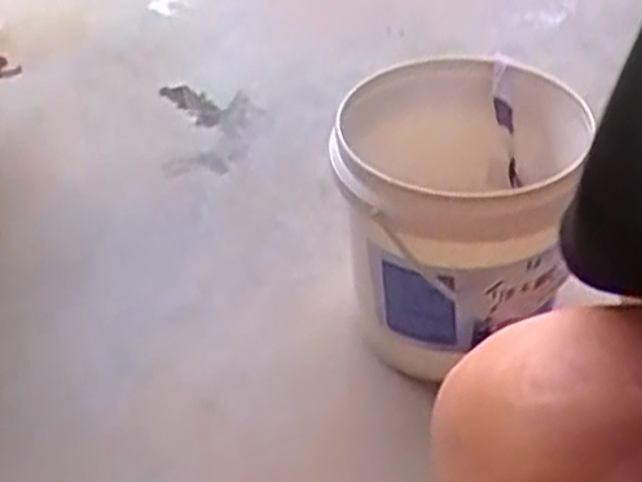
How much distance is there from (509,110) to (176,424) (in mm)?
497

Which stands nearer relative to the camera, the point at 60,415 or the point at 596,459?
the point at 596,459

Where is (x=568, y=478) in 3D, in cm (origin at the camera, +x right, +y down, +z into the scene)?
(9.9, 9.5, 34.6)

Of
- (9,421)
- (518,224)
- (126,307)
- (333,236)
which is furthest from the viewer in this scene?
(333,236)

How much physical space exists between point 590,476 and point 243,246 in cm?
77.6

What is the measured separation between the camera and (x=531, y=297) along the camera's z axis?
872 millimetres

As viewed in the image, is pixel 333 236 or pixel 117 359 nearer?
pixel 117 359

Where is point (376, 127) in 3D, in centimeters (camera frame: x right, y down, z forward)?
(5.8, -12.0, 92.5)

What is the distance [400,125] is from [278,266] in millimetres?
244

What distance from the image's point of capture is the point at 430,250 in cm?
81.1

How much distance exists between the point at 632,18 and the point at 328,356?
1006mm

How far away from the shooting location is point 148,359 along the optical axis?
3.085 ft

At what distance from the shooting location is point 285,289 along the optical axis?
105.1 centimetres

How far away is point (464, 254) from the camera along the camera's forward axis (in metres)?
0.808

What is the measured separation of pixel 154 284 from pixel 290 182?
35.1 cm

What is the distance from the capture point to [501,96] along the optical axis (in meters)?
0.962

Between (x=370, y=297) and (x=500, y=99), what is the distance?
0.263m

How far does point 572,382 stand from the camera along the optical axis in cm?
35.4

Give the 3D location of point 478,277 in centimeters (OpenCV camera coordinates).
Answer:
(15.2, 3.6, 83.8)

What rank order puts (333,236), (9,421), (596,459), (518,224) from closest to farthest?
(596,459), (518,224), (9,421), (333,236)

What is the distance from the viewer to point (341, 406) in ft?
3.156

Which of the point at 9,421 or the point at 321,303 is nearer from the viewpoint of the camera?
the point at 9,421

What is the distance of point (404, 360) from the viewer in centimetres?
98.6
